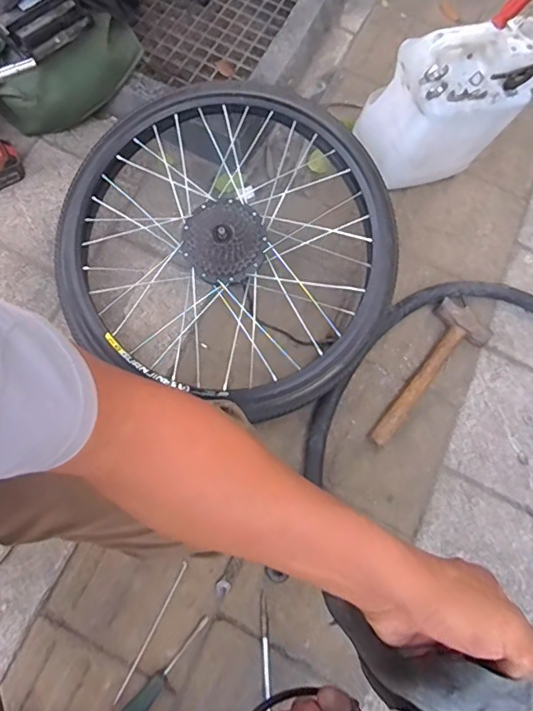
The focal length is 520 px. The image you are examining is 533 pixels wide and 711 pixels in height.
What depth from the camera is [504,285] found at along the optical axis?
1.065m

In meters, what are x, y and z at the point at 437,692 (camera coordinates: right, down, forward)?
(0.116, 0.230, 0.406)

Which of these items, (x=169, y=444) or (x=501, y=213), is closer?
(x=169, y=444)

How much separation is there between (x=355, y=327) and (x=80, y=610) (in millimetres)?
640

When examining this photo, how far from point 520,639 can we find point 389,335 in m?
0.685

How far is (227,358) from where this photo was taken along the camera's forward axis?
0.971 metres

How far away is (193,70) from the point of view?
3.803 feet

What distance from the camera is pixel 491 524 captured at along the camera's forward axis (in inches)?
37.96

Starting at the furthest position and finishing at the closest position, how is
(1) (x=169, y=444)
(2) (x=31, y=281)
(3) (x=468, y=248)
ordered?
(3) (x=468, y=248) > (2) (x=31, y=281) > (1) (x=169, y=444)

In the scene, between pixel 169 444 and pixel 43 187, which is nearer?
pixel 169 444

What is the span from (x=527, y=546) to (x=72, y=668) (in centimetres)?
76.5

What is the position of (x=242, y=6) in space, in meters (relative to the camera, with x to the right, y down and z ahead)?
(-0.059, -0.887, 1.220)

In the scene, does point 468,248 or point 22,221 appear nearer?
point 22,221

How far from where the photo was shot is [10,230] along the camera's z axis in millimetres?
971

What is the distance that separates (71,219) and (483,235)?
0.825m

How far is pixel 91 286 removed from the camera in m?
0.946

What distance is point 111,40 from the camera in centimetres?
93.9

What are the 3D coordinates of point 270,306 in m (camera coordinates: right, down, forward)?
(0.006, -0.096, 0.988)

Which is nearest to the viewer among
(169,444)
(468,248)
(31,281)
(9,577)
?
(169,444)

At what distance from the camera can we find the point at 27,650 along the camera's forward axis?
2.699ft

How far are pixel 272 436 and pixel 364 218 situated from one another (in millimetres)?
422

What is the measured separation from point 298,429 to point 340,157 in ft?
1.622

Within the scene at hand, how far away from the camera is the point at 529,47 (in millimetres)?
830
